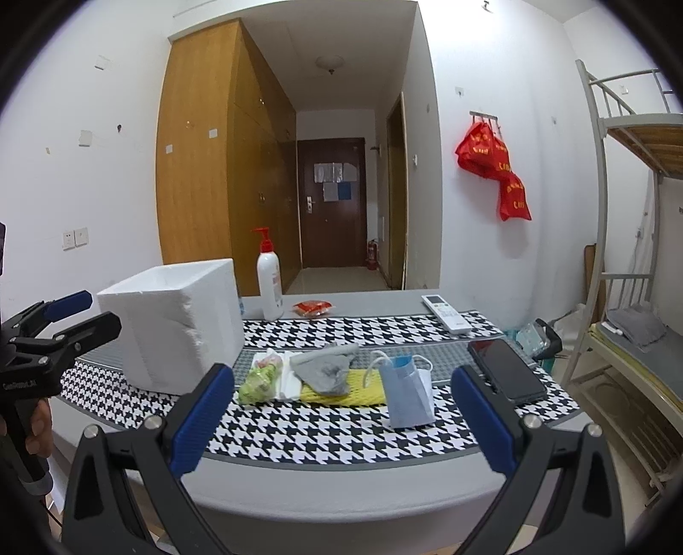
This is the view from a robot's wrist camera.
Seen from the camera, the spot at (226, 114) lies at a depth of 1.246 metres.
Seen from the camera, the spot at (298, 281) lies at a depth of 3.430 metres.
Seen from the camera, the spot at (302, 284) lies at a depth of 3.335 metres.
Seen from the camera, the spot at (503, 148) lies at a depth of 1.116 metres.
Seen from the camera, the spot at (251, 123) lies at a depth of 1.670 metres.
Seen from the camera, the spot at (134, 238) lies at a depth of 1.214 metres.
